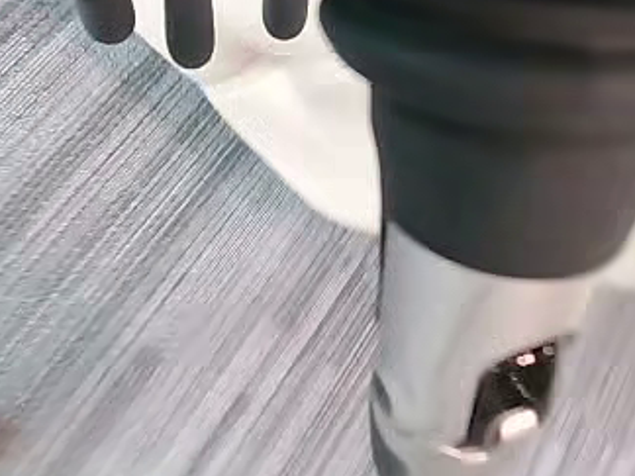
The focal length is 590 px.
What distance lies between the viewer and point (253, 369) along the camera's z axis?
634mm

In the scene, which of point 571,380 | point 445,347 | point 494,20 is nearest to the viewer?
point 494,20

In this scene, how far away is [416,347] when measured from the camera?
8.3 centimetres

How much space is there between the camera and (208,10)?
16.4 centimetres

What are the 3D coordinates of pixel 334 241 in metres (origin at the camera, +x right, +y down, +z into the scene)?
(0.017, 0.003, 0.666)

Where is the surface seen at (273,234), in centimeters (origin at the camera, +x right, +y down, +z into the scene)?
(-4.8, -0.6, 62.6)

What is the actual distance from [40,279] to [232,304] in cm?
18.6

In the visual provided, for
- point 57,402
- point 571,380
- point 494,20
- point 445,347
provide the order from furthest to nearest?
point 571,380 → point 57,402 → point 445,347 → point 494,20

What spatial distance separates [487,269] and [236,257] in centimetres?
54.9

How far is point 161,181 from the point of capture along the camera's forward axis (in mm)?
561

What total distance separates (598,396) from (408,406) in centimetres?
95.9

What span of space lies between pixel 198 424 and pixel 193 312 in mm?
112

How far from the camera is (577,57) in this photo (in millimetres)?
55

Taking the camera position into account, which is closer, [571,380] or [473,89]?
[473,89]

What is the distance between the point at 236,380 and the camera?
2.054ft

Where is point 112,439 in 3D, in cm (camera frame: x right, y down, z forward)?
(-19.3, 18.7, 57.4)

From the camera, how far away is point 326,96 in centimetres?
35.0

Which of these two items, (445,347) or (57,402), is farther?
(57,402)

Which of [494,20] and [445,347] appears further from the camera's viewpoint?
[445,347]

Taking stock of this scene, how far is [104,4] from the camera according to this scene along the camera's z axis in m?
0.152

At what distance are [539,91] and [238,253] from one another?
56.3 cm

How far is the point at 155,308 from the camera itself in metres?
0.576

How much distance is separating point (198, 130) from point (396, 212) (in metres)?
0.524
